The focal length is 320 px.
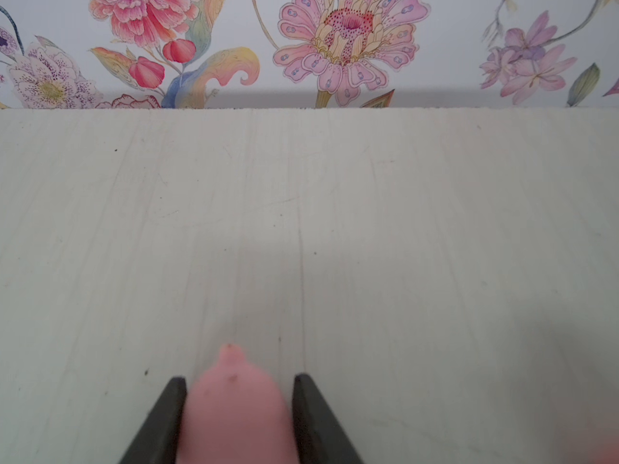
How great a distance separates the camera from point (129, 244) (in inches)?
4.86

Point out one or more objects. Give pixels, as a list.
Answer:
- pink pig [233, 430]

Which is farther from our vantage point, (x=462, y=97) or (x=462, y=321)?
(x=462, y=97)

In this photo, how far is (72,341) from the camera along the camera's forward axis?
10.1 centimetres

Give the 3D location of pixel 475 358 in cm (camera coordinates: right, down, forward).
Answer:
(5.0, 3.7, 11.9)

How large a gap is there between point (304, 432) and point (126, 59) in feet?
1.33

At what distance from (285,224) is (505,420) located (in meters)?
0.09

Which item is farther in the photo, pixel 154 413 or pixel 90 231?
pixel 90 231

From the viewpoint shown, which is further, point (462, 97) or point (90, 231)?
point (462, 97)

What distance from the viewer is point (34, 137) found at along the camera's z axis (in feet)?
0.49

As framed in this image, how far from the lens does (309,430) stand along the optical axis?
0.08 meters

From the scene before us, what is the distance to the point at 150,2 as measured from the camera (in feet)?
0.96

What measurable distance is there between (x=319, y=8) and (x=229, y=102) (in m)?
0.15

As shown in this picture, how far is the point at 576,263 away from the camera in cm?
14.4

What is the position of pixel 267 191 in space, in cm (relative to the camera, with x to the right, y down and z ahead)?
(-2.0, -1.8, 14.7)

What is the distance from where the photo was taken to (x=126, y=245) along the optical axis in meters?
0.12

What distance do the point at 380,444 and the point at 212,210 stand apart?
9.6 centimetres

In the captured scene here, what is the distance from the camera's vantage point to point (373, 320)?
0.398 ft
